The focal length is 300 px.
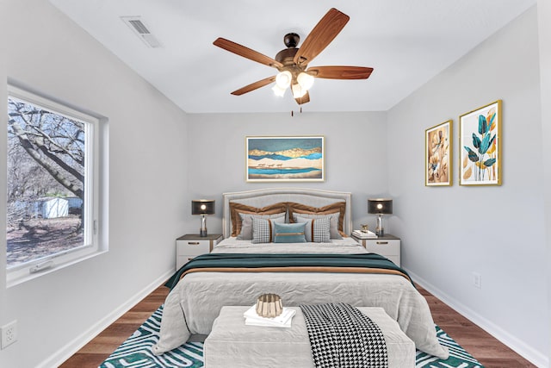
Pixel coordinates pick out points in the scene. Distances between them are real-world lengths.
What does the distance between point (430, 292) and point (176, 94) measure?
13.3 ft

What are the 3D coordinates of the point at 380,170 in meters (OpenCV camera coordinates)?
(1.70, -0.22, 4.80)

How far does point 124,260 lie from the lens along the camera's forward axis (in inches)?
120

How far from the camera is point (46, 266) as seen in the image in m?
2.10

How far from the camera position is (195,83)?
11.6ft

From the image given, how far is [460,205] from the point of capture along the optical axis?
9.82 feet

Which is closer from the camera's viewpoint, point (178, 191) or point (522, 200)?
point (522, 200)

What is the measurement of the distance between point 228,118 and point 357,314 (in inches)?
148

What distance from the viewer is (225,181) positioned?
4.88m

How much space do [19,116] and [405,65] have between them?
337 centimetres

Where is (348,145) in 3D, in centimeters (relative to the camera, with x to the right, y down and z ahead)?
(119, -63, 484)

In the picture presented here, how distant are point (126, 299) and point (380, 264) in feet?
8.41

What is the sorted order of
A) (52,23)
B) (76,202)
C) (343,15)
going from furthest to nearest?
1. (76,202)
2. (52,23)
3. (343,15)

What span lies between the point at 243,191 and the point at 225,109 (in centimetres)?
133

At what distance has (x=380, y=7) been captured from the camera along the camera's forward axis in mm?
2109

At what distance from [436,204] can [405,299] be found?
1.56 meters

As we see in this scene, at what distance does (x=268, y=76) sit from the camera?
129 inches

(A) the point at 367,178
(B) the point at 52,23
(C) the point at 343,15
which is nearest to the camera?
(C) the point at 343,15

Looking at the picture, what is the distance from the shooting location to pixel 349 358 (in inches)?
67.6

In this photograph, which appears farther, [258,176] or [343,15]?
[258,176]

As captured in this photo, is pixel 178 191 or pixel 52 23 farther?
pixel 178 191

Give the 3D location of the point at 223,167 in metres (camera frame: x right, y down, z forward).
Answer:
(-0.86, -0.27, 4.88)

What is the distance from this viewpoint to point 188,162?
4906 mm
